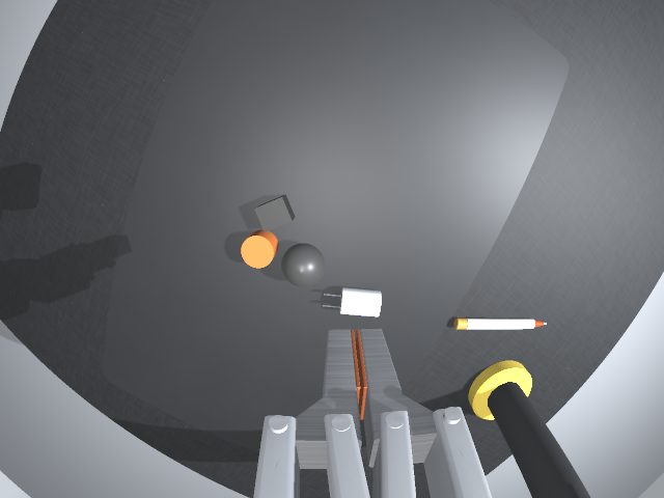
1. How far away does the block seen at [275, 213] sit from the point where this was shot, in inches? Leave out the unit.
12.0
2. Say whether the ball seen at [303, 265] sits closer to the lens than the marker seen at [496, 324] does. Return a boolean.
true
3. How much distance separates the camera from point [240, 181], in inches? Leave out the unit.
12.6
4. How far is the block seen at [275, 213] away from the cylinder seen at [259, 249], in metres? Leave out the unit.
0.038
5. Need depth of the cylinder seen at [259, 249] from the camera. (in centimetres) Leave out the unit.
31.2
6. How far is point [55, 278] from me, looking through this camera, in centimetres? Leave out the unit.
35.5
